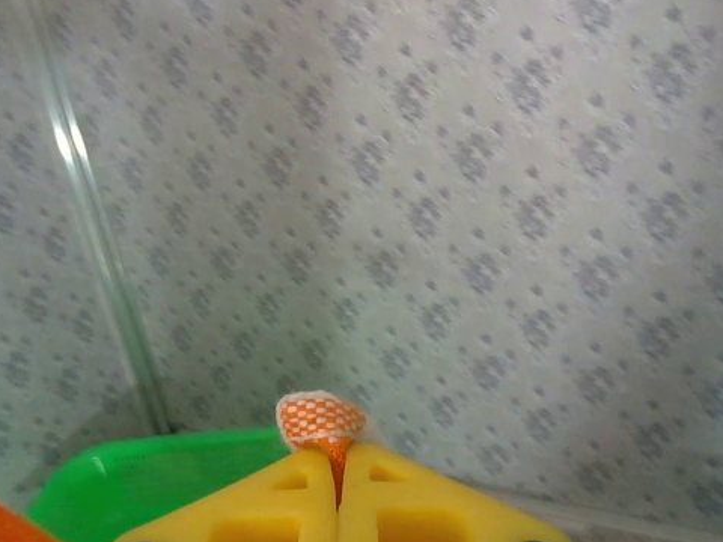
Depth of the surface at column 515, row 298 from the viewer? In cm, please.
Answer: 65.0 cm
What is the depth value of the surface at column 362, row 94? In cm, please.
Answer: 61.7 cm
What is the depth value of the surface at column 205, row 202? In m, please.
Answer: 0.759 m
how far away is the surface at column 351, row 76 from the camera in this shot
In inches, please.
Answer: 24.2 in
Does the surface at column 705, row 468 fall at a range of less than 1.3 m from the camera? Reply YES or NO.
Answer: YES
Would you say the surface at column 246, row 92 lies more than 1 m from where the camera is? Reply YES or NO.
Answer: NO
